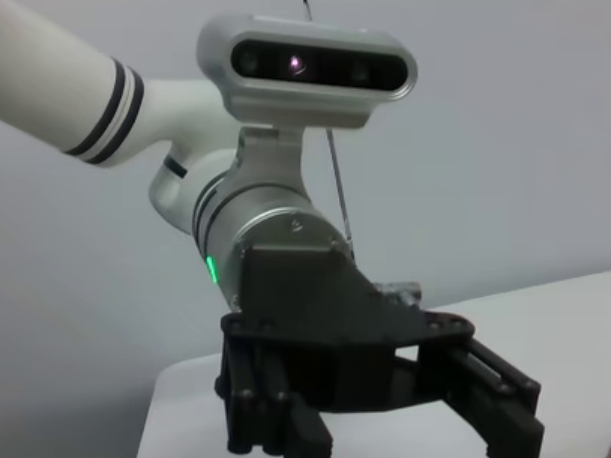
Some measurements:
The depth offset of the spot at pixel (448,260) relative to the spot at pixel (279,416) is 522 mm.
Comparing the spot at pixel (439,410) with the spot at pixel (80,20), the nearer to the camera is the spot at pixel (439,410).
The distance between the lens and the spot at pixel (9,156) is 786 mm.
